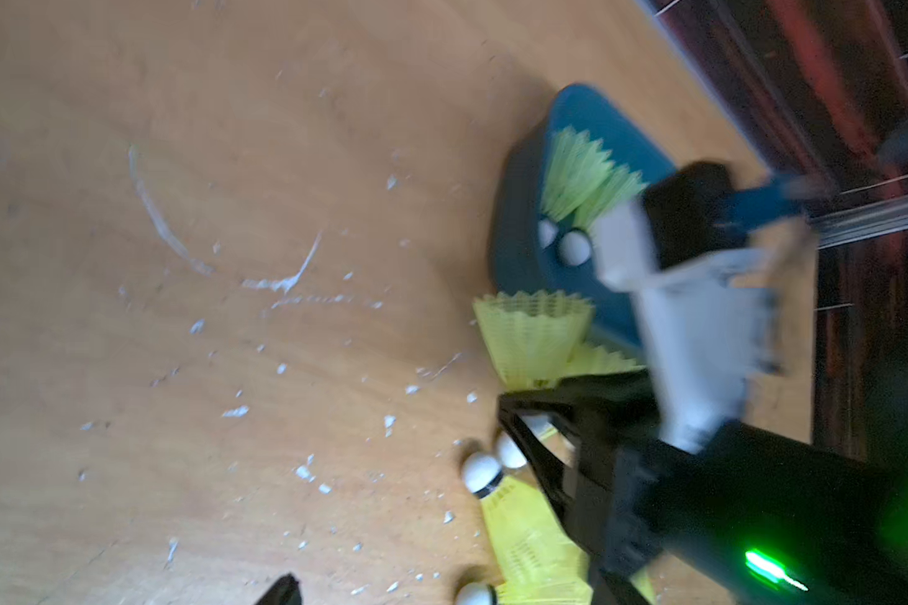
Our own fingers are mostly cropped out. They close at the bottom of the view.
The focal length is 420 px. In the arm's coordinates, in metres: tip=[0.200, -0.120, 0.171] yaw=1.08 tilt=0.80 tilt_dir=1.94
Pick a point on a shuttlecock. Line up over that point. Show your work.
Shuttlecock: at (533, 325)
Where the gripper would land: (268, 480)
Gap right in the picture ≈ 0.106 m
Gap up in the picture ≈ 0.077 m
Picture right, in the arm's axes = (cos(yaw), sin(yaw)) = (cos(1.08), sin(1.08)) = (0.471, 0.882)
Picture up, in the arm's axes = (-sin(yaw), cos(yaw)) = (-0.882, 0.471)
Move = gap right × picture right + gap up × picture up = 0.106 × (0.471, 0.882) + 0.077 × (-0.882, 0.471) = (-0.018, 0.130) m
Goal = tip + move = (0.200, -0.120) + (-0.018, 0.130) = (0.182, 0.010) m
Distance to move = √((-0.018)² + 0.130²) = 0.131 m
Lined up already (within 0.02 m)? 0.131 ≥ 0.02, so no
